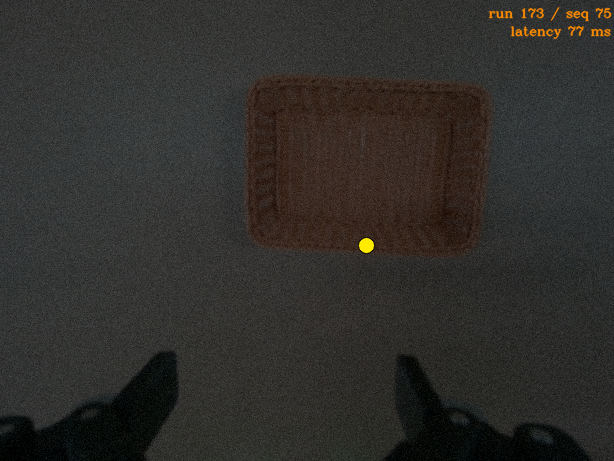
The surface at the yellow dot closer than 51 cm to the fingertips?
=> Yes
